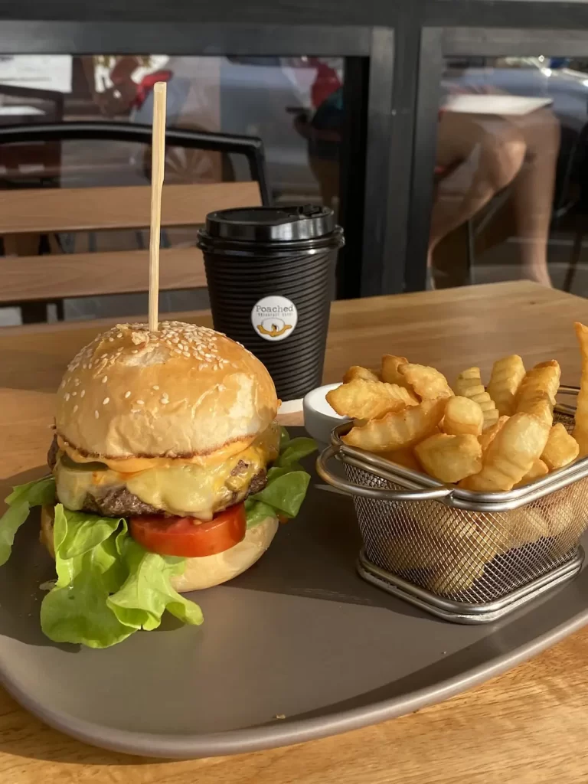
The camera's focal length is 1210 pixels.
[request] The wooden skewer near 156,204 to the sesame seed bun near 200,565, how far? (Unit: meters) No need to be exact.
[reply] Roughly 0.17 m in a straight line.
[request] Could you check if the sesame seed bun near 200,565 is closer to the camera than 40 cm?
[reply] Nope
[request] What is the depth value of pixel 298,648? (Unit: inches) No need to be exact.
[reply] Pixel 298,648 sits about 21 in away.
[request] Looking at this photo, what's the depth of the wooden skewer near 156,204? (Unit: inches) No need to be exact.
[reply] Roughly 23 in.
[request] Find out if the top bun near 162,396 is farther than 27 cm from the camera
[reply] Yep
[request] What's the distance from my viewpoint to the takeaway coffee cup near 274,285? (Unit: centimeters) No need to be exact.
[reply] That's 72 cm.
